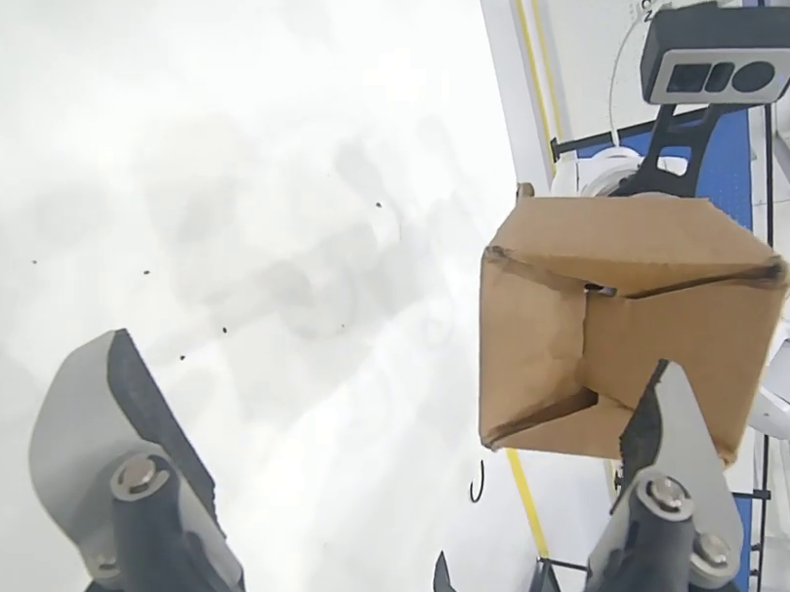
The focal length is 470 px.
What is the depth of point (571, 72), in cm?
258.6
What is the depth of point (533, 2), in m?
2.497
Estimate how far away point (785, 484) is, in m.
4.103
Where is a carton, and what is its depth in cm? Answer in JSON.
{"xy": [624, 325], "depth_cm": 15.9}
